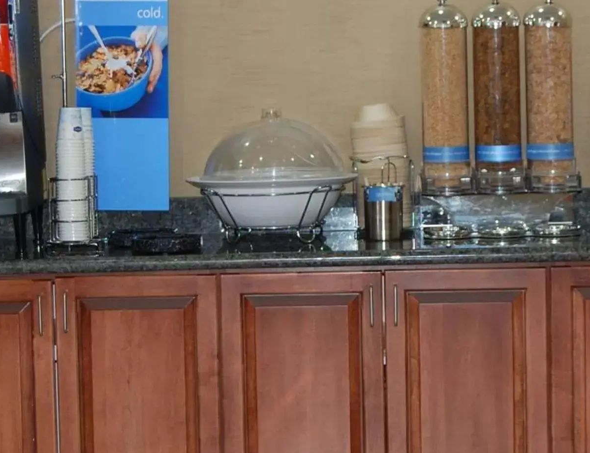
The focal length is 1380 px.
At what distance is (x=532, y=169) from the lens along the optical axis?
366 cm

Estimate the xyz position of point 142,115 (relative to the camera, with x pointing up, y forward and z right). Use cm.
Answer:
(31, 387, -42)

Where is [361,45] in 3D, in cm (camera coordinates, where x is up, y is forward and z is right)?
(51, 386, 19)

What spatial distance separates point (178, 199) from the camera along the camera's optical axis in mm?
3895

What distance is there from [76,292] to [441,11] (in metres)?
1.20

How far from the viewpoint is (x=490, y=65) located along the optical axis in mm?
3656

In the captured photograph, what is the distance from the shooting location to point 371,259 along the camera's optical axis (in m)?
3.38

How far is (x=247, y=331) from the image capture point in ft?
11.2

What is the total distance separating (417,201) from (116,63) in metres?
0.92

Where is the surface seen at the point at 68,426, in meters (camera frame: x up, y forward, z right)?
(-0.50, 3.46, -0.56)

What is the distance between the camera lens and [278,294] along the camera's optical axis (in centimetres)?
341

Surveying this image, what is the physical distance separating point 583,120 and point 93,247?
139cm

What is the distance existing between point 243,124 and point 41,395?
0.96 m

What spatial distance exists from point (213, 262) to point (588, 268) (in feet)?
3.01

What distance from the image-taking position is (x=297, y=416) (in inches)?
135

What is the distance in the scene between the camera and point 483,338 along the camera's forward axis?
3.38 m

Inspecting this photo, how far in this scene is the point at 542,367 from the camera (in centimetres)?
337

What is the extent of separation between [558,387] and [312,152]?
2.98 feet
